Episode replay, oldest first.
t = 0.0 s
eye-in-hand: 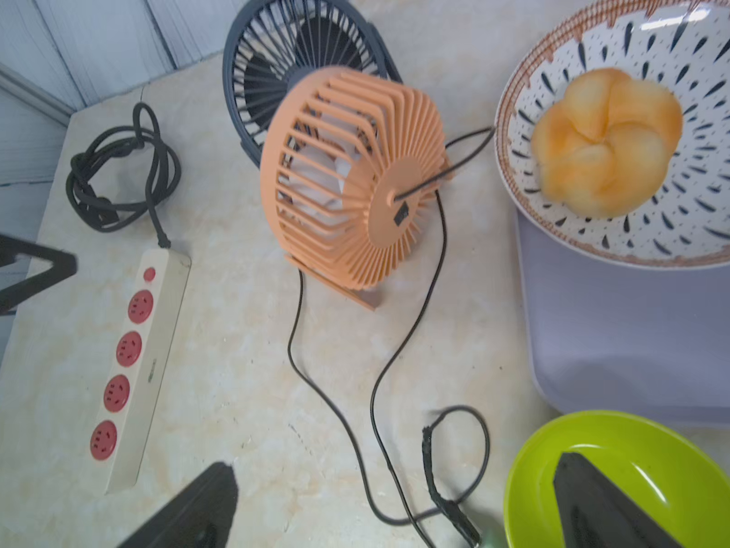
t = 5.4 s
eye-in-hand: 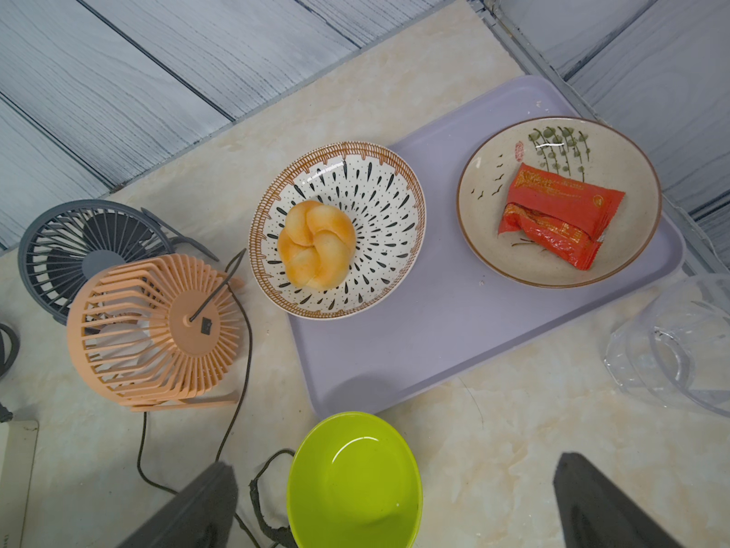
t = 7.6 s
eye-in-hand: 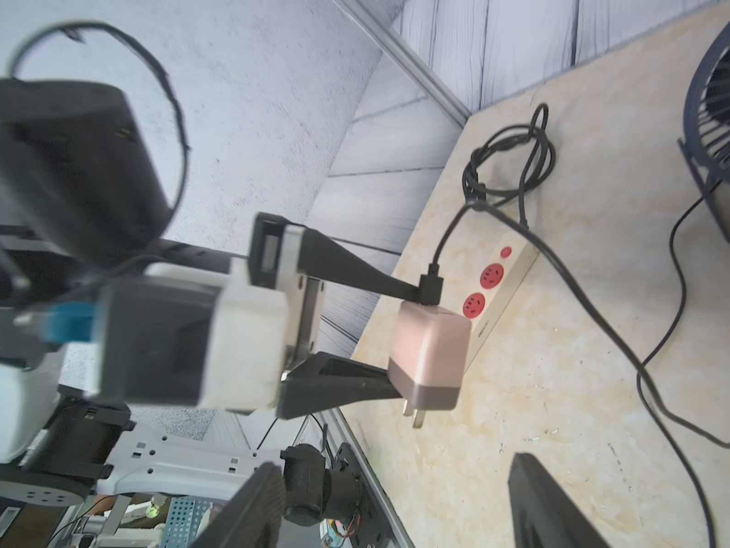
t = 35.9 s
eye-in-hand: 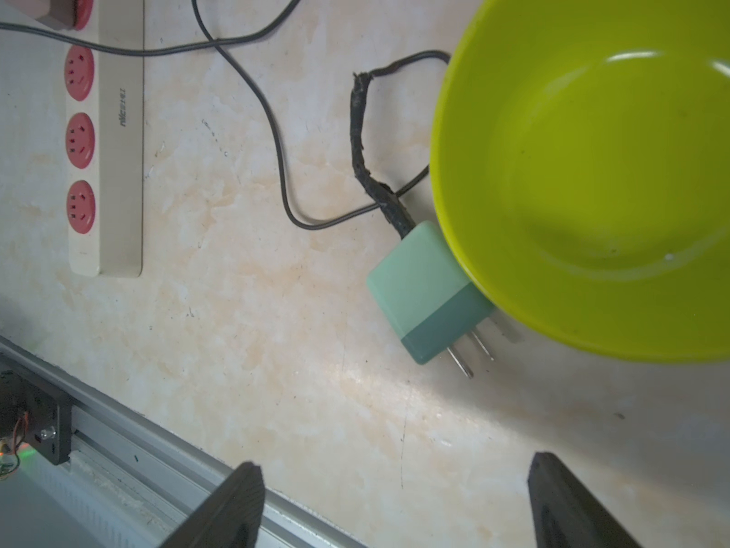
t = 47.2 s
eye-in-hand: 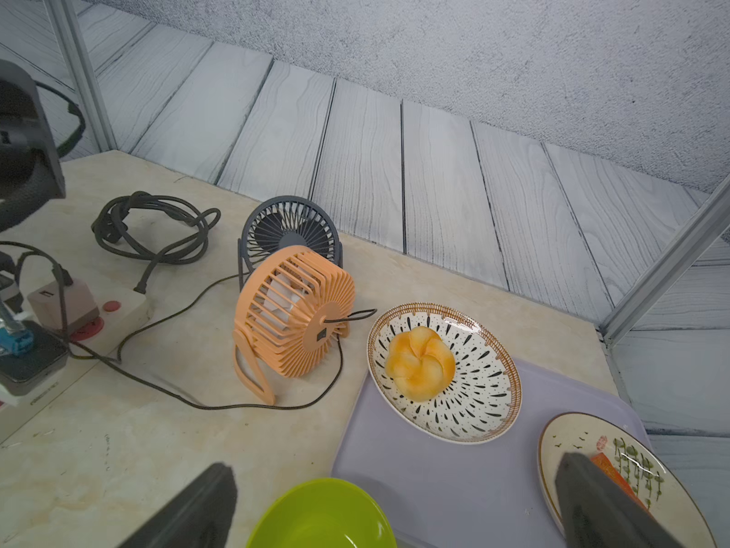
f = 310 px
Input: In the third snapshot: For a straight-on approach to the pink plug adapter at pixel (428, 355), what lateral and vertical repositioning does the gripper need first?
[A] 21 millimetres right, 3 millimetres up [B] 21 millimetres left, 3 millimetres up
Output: A
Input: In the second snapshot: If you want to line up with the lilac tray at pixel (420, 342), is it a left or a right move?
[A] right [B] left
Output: A
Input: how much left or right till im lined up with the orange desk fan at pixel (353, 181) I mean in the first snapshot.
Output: 16 millimetres left
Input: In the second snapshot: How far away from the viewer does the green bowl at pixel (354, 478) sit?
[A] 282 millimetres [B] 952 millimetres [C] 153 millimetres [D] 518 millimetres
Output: A
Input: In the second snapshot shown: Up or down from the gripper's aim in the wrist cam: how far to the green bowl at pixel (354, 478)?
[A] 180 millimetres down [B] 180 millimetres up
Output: A
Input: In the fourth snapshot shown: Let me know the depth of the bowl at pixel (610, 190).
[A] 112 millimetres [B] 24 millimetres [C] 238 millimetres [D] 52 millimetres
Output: A
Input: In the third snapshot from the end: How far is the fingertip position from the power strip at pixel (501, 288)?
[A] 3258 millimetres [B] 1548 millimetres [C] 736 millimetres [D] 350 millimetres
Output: D
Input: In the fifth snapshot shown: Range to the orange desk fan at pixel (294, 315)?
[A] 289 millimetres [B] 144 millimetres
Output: A
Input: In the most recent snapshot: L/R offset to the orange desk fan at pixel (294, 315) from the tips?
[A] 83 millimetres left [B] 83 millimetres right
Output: A
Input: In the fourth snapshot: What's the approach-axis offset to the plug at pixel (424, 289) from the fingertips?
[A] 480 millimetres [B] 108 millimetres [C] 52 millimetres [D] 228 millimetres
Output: C
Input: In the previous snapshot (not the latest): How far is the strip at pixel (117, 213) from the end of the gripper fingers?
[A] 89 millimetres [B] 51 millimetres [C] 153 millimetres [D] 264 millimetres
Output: D
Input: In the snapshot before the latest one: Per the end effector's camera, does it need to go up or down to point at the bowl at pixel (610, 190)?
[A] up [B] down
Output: A
